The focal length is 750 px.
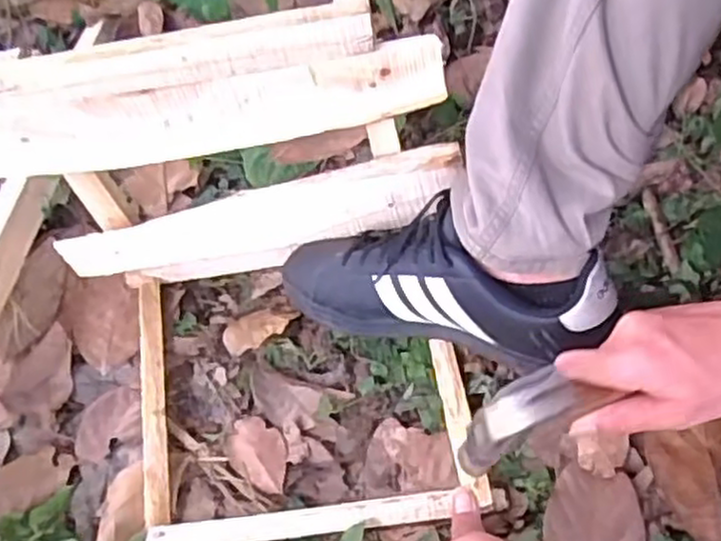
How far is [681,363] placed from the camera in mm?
432

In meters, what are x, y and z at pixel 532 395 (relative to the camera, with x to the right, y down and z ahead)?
(0.096, 0.069, 0.412)

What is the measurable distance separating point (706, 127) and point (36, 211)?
0.621 metres

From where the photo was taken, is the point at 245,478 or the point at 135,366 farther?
the point at 135,366

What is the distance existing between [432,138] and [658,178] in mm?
215

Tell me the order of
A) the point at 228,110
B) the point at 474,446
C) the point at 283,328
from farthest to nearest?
the point at 283,328
the point at 228,110
the point at 474,446

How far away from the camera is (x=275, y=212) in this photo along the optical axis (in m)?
0.619

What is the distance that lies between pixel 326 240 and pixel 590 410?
0.923 ft

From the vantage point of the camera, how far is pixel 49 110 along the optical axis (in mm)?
526

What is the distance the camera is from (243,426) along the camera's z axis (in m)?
0.616

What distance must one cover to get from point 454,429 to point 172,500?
0.218m

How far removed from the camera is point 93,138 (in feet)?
1.808

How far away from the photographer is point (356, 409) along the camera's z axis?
605 mm

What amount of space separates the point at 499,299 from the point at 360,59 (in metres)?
0.192

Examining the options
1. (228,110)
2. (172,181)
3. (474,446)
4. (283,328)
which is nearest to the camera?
(474,446)

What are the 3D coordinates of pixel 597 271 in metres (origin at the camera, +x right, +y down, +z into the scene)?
(0.162, 0.001, 0.499)

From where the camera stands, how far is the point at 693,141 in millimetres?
658

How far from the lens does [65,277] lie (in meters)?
0.712

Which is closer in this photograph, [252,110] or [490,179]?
[490,179]

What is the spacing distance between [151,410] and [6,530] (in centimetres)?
12.9

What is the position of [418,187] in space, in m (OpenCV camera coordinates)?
(0.047, -0.067, 0.596)

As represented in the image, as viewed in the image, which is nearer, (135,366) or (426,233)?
(426,233)

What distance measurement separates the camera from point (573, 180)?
47.6cm
